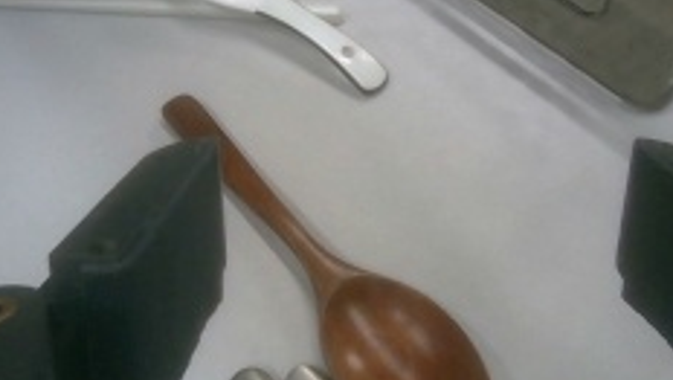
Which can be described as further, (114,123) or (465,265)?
(114,123)

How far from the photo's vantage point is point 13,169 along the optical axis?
273mm

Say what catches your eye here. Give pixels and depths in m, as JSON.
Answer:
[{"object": "brown wooden spoon", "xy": [332, 271], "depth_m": 0.220}]

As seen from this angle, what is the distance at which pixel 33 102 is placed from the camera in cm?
29.3

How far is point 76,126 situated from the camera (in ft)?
0.927

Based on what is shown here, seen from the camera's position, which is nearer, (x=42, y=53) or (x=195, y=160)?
(x=195, y=160)

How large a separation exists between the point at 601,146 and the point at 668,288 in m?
0.175

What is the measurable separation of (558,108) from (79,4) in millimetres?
246

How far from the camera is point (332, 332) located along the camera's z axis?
20.1cm

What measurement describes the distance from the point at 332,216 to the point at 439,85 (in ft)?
0.259

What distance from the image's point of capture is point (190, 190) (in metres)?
0.084

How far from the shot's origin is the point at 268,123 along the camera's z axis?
273 mm

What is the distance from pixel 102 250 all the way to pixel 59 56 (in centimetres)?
27.2

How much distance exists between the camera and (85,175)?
0.268 metres

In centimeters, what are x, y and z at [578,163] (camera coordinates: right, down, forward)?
(9.6, -1.0, 24.6)

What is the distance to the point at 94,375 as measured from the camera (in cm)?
7.1

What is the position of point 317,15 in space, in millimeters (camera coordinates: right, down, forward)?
(-9, -84, 300)

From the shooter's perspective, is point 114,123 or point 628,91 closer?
point 628,91
